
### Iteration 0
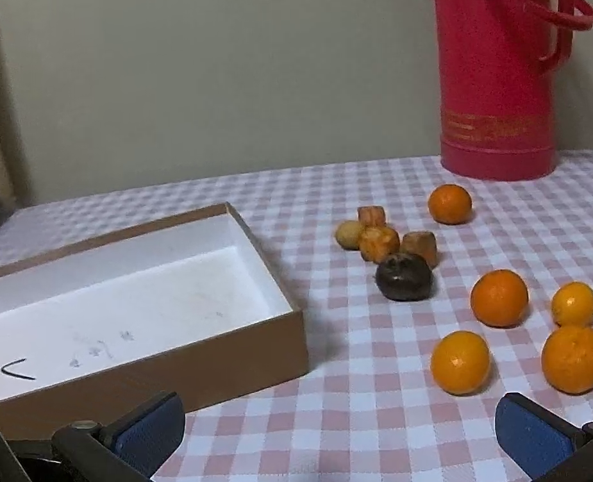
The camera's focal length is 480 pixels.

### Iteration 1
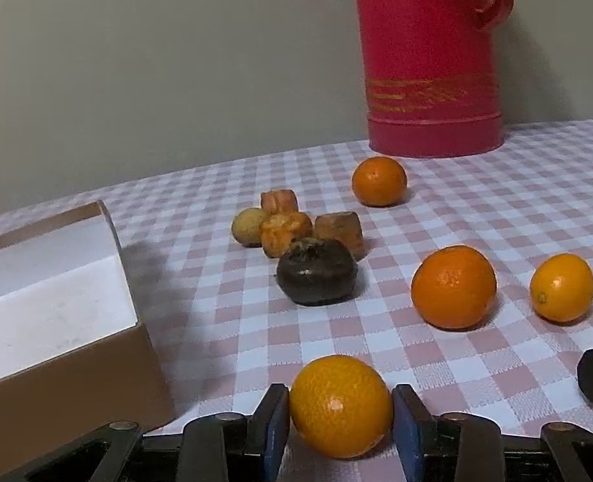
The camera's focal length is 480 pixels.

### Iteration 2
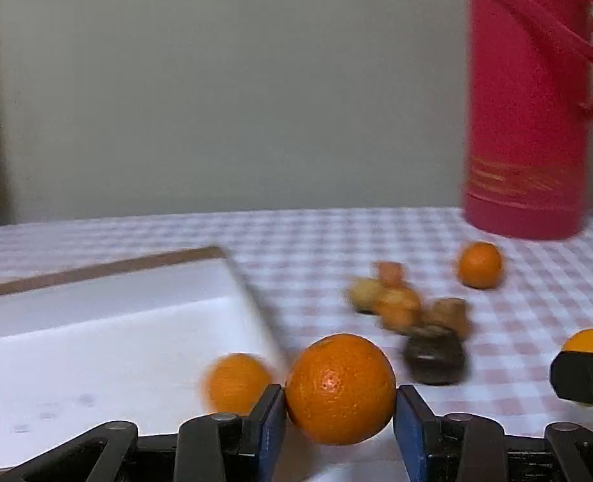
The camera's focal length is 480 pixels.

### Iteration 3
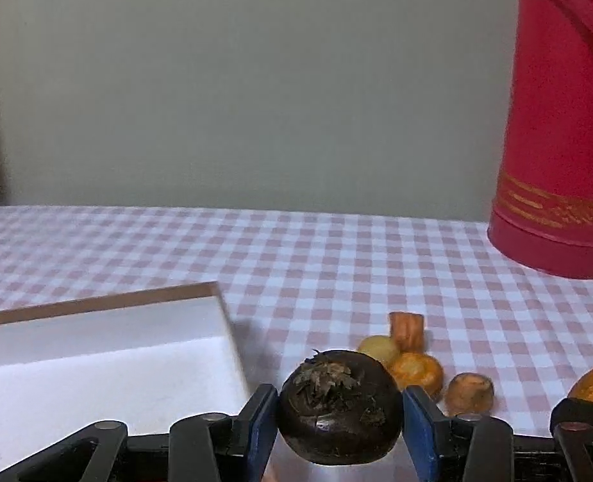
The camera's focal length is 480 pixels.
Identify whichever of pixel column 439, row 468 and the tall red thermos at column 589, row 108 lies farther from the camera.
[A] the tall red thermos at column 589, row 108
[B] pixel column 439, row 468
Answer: A
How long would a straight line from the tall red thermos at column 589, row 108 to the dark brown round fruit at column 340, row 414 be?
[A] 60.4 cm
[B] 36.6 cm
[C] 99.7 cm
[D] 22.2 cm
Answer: B
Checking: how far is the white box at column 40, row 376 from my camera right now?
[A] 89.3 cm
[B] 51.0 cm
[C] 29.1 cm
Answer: C
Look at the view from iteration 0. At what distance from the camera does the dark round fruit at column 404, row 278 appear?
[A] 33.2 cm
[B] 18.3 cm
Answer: A
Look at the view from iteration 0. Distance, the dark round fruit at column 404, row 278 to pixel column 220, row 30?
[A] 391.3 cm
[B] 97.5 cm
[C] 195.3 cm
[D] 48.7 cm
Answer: D
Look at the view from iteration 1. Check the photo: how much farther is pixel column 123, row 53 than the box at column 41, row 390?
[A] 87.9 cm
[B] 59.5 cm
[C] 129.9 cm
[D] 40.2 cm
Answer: D
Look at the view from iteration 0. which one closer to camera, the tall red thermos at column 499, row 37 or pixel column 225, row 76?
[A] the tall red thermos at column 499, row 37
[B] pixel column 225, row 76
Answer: A
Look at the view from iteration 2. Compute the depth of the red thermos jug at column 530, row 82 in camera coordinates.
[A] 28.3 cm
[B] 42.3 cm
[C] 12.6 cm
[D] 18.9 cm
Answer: B
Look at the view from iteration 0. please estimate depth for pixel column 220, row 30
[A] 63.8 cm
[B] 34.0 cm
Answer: A
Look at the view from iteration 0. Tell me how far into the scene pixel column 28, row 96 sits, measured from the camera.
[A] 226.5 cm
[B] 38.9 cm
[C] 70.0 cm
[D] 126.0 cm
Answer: C
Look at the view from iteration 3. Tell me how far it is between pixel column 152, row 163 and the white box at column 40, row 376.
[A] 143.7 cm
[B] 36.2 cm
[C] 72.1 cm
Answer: B
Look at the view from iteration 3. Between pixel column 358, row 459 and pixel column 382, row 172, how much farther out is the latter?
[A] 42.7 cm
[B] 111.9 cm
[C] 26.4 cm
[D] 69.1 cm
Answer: A
